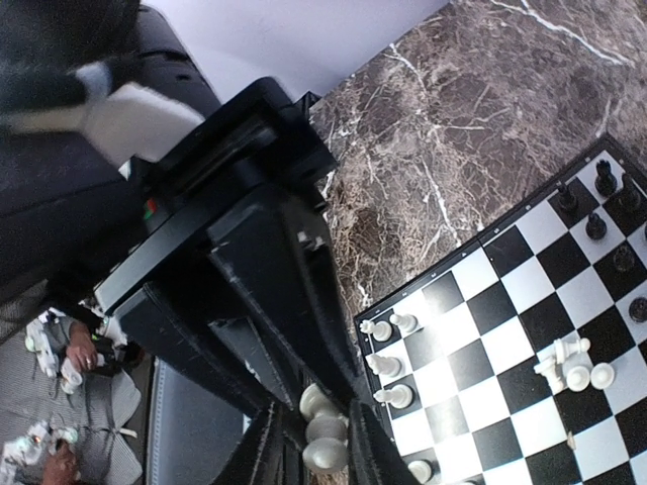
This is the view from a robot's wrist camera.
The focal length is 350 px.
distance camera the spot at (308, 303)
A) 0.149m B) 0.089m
B

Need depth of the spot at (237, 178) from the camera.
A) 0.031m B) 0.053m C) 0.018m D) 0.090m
D

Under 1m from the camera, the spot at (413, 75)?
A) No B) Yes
B

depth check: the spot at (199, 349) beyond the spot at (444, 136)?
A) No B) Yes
A

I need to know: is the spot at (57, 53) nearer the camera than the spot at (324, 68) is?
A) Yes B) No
A

